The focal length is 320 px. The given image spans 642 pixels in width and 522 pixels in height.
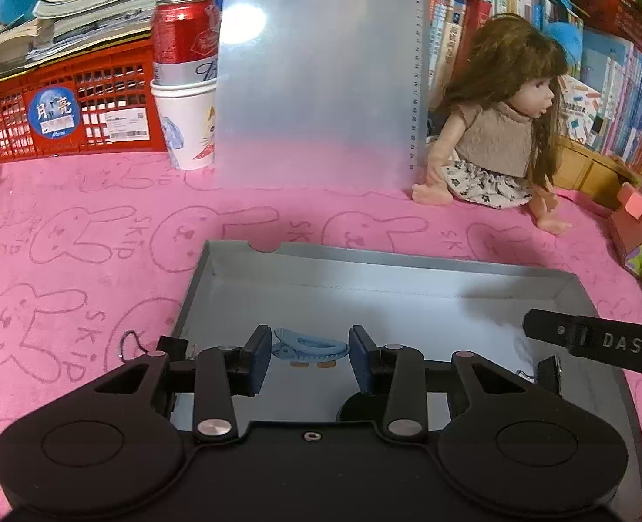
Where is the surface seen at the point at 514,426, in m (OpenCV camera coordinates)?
(0.042, 0.035, 0.054)

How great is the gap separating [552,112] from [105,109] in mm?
538

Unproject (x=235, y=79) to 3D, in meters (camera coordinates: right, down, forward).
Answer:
(-0.081, -0.174, 0.269)

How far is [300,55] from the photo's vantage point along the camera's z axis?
0.276m

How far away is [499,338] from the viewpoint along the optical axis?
0.669ft

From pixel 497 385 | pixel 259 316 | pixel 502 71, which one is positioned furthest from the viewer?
pixel 502 71

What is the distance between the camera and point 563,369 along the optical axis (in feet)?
0.620

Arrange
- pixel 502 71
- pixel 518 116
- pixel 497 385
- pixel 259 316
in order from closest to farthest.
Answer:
pixel 497 385, pixel 259 316, pixel 502 71, pixel 518 116

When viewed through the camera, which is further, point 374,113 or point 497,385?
point 374,113

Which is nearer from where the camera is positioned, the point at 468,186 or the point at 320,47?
the point at 320,47

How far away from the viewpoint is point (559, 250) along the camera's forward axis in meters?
0.307

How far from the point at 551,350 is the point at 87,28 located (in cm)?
54.3

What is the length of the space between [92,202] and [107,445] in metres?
0.301

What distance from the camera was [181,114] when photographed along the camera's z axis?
269 mm

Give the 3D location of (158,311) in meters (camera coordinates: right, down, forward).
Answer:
(-0.105, 0.033, 0.192)

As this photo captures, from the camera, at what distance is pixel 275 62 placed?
27.3cm

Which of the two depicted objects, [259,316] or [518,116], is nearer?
[259,316]

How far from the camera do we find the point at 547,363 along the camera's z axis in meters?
0.181

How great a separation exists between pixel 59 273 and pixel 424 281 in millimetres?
279

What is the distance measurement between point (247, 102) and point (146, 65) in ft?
0.446

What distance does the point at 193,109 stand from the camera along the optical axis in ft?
0.883

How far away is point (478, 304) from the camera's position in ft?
0.733

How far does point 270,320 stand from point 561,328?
175 millimetres
